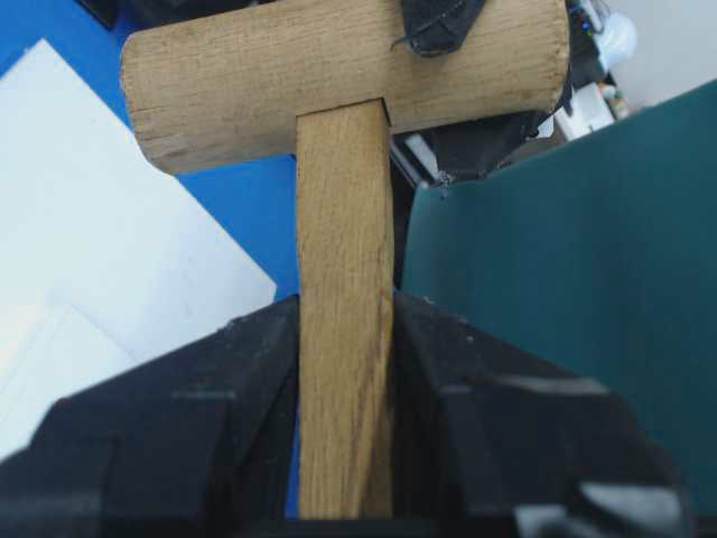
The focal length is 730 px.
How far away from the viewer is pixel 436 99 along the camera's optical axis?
151 millimetres

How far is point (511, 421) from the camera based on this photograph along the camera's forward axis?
0.240 ft

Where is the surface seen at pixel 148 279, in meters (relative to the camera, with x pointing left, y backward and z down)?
(0.126, -0.447, 0.000)

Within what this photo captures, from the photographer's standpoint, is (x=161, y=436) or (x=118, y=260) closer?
(x=161, y=436)

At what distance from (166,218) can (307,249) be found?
36.7 cm

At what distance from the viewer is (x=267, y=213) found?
0.599m

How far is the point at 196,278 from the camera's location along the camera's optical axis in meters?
0.487

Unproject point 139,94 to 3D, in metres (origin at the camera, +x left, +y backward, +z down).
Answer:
(0.045, -0.152, -0.039)

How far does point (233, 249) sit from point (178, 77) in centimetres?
39.0

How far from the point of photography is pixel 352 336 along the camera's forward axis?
130mm

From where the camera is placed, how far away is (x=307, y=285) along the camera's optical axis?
0.447ft

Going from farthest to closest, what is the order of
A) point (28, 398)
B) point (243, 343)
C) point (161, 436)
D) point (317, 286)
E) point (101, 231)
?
point (101, 231) > point (28, 398) > point (317, 286) > point (243, 343) > point (161, 436)

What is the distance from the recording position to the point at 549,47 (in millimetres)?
131

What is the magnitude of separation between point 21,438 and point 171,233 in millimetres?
192

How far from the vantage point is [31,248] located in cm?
38.2

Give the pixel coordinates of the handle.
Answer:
(343,225)

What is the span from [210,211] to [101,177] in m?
0.099

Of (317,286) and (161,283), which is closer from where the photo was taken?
(317,286)
